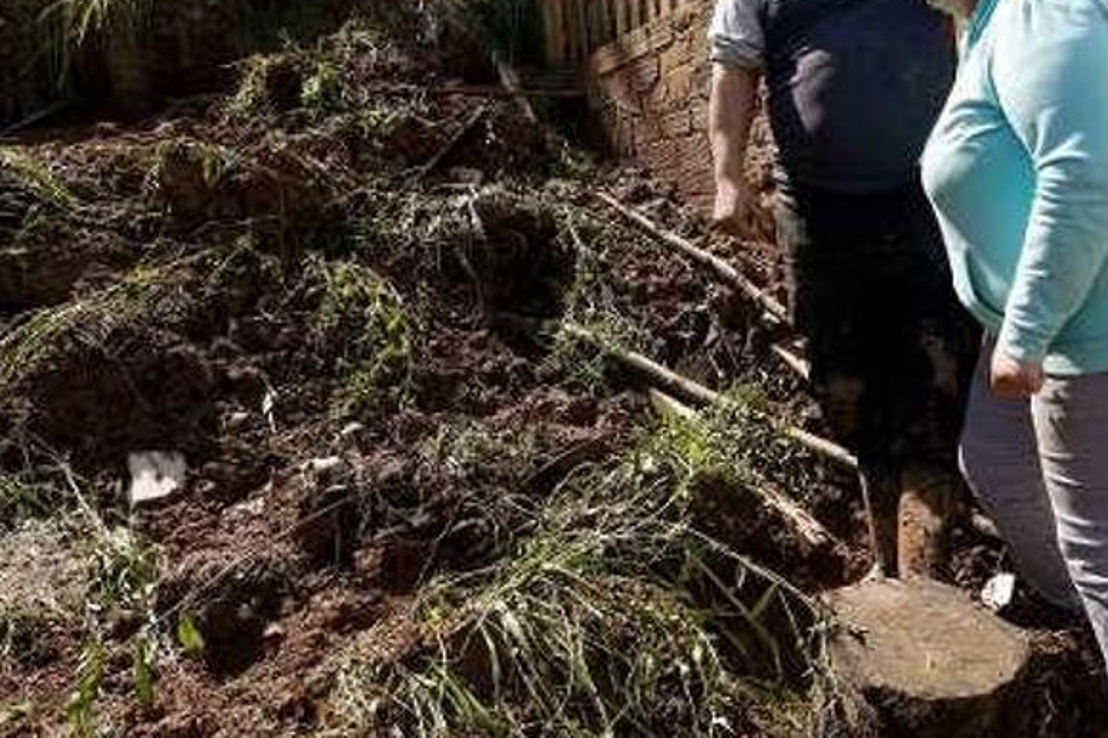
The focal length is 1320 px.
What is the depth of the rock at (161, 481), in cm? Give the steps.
Opposite edges: (128, 471), (187, 471)
Physical span ≈ 15.6 cm
Apparent span = 187 - 128 = 59 px
Distance = focal length × physical span / apparent span = 1320 × 15.6 / 59 = 349.0 cm
